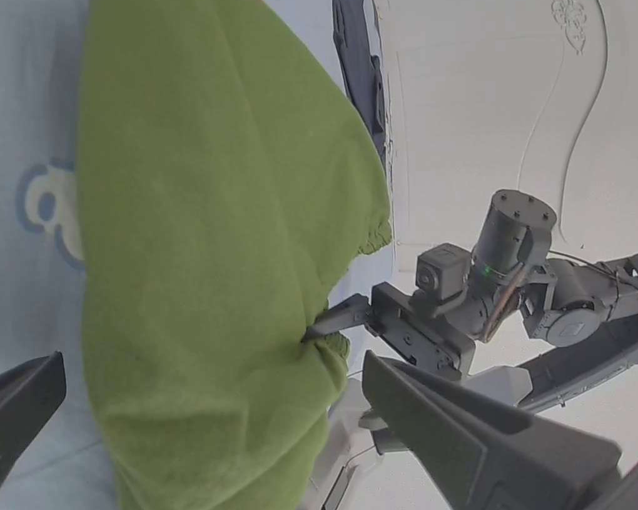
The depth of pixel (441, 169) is 86.7 cm.
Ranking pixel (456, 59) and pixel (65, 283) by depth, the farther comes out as pixel (456, 59).
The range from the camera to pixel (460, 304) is 27.6 cm.
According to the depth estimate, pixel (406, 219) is 92.0 cm from the camera.
